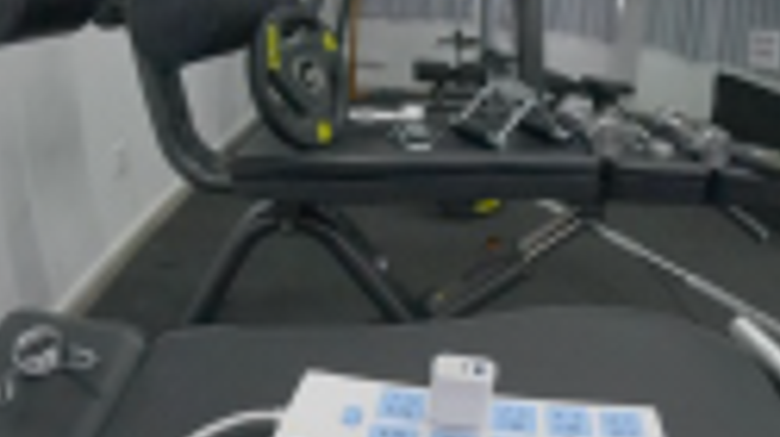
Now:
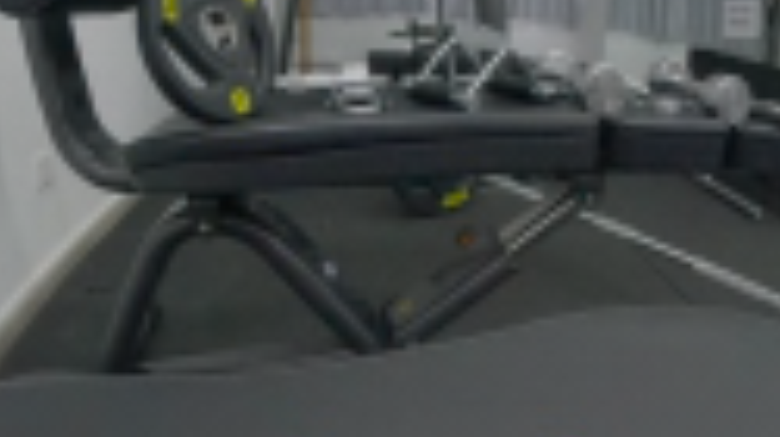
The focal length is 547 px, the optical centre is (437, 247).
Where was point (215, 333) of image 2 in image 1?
[272, 310]
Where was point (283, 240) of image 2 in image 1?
[348, 239]
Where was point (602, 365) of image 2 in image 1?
[562, 339]
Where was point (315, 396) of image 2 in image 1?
[393, 343]
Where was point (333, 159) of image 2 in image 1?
[395, 184]
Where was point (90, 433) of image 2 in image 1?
[256, 360]
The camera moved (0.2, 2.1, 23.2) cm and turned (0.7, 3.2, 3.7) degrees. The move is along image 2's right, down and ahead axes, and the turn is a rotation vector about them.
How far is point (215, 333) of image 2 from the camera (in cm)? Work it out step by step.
In image 1: (272, 310)
Lens distortion: too large to triangulate
Depth ≈ 126.8 cm
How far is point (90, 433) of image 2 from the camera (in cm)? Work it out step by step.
In image 1: (256, 360)
Lens distortion: too large to triangulate
Depth ≈ 24.3 cm
